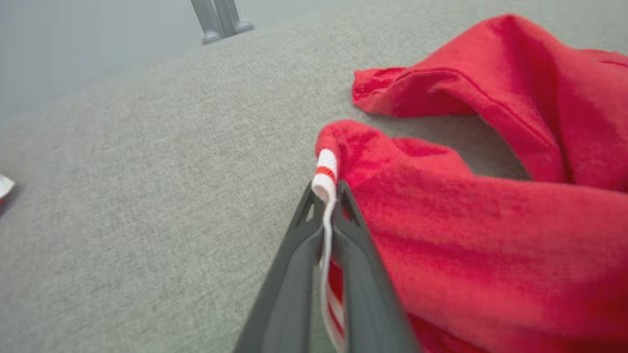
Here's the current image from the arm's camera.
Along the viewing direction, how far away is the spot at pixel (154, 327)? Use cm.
Approx. 10.7 centimeters.

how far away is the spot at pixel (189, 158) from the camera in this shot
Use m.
Approx. 0.156 meters.

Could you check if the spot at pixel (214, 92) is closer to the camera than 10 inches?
Yes.

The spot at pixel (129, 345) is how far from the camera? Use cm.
Approx. 10.4 centimeters.

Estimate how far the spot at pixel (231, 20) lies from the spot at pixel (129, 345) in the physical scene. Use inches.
Approx. 21.8 inches.

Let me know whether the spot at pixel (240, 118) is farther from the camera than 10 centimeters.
Yes.

